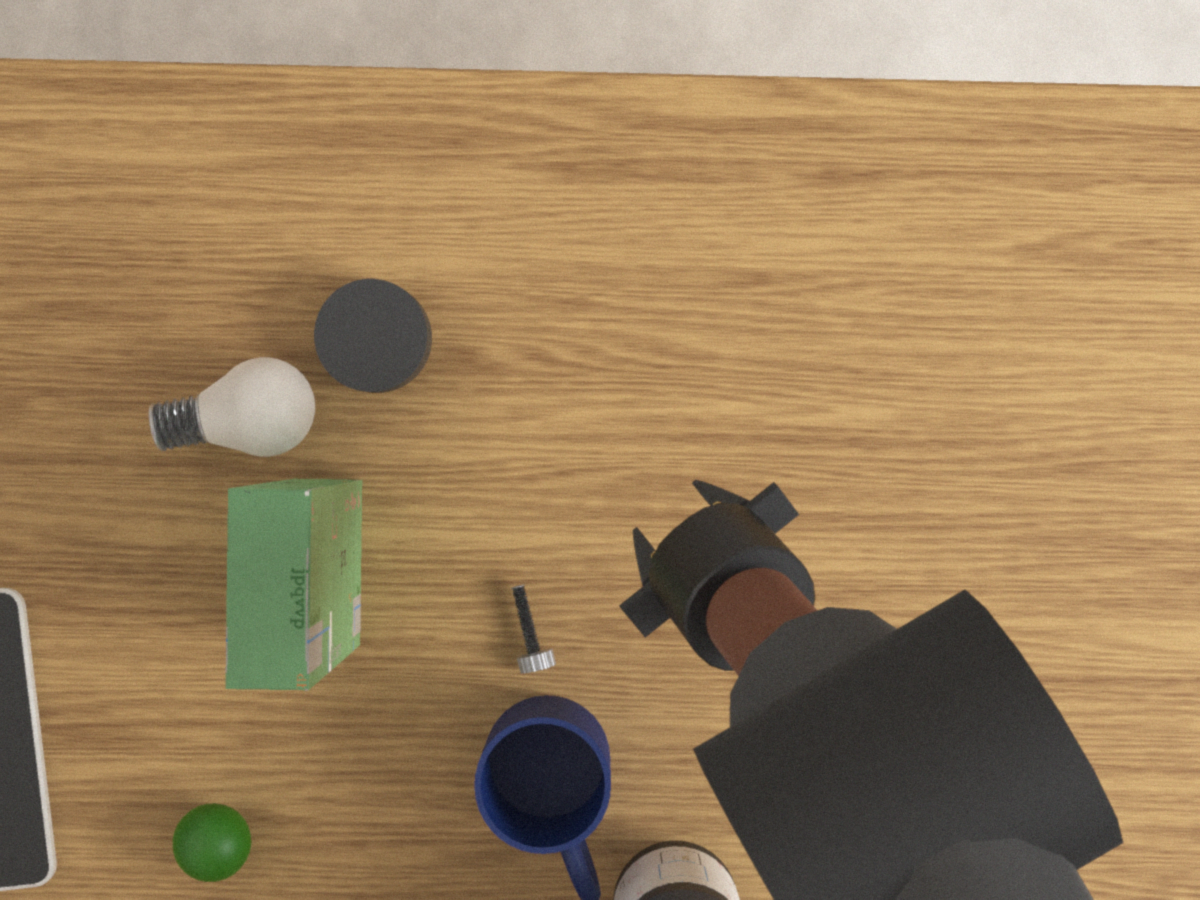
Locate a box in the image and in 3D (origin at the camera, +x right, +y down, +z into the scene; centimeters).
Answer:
(292, 581), at (-13.3, 5.7, 79.1)

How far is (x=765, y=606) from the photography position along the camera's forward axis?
2.366 feet

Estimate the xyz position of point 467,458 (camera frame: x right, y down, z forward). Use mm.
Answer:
(-69, 4, 961)

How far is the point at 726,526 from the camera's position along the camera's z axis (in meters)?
0.773

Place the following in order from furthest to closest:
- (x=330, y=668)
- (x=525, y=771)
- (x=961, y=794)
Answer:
(x=525, y=771), (x=330, y=668), (x=961, y=794)

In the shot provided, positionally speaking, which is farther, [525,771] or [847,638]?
[525,771]

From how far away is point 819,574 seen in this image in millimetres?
962

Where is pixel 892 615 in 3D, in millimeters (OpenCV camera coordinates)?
(153, 87, 962)

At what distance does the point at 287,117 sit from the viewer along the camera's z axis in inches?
37.77

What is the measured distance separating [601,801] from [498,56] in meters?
0.905

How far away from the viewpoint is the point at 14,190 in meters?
0.960

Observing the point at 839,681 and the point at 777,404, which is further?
the point at 777,404

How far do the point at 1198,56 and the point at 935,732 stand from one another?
1213 mm

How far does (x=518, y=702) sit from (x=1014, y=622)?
10.37 inches

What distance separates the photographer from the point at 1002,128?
3.148 feet

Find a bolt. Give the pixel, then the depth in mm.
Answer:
(531, 641), 949 mm

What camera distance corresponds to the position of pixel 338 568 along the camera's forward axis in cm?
87.7

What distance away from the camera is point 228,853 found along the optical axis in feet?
3.042

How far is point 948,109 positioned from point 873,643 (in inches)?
16.62
